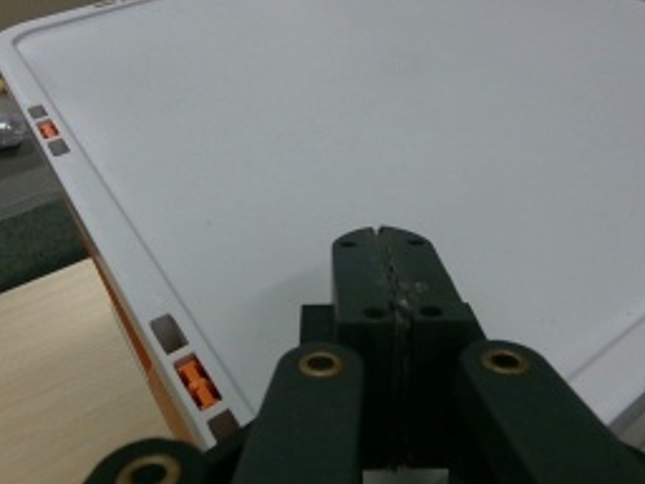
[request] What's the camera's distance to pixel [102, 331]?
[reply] Maybe 32.8 cm.
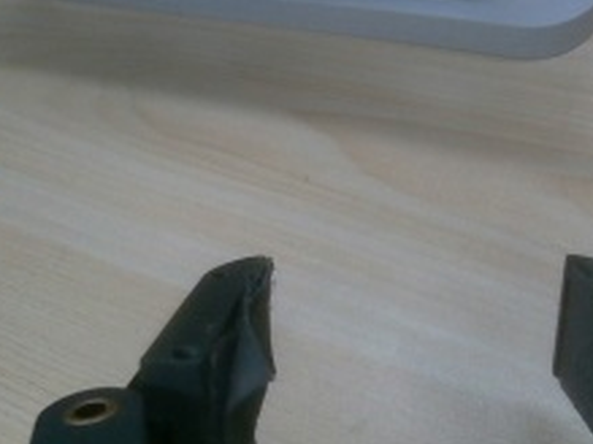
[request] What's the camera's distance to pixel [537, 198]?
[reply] Maybe 15.5 cm.
